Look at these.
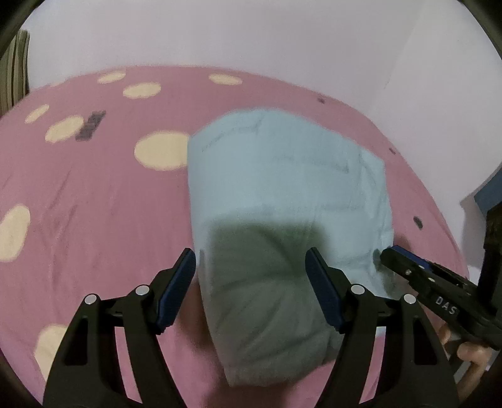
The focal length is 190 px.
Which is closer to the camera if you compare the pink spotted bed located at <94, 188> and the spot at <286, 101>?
pink spotted bed located at <94, 188>
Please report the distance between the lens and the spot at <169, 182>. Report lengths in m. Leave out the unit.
0.224
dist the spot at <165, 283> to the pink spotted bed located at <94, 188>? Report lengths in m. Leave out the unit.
0.189
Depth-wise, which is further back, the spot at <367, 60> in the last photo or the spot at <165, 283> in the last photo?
spot at <367, 60> in the last photo
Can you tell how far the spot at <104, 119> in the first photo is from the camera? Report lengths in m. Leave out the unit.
0.259
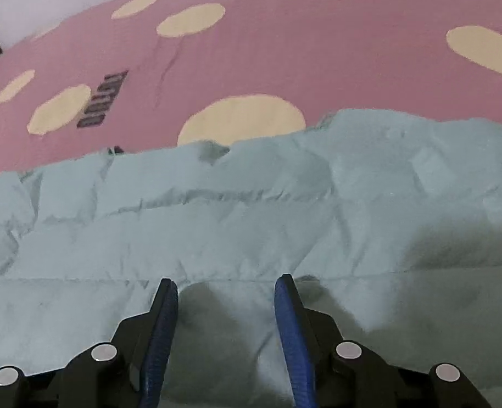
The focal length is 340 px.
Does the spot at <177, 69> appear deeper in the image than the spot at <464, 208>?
yes
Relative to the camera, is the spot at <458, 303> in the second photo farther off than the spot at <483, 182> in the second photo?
no
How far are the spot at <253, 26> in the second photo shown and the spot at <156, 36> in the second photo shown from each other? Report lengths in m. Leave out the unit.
0.148
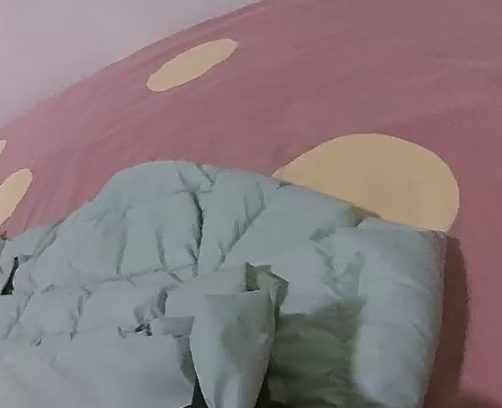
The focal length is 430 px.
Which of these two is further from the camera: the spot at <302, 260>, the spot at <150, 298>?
spot at <150, 298>
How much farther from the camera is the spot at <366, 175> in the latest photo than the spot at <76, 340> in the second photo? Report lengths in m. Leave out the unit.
0.075
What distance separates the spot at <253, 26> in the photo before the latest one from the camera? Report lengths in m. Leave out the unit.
0.365
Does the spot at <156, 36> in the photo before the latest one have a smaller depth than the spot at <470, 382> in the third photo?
no
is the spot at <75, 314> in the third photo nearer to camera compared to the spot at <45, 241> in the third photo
yes
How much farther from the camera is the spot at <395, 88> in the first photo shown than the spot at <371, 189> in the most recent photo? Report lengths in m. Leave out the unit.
0.456
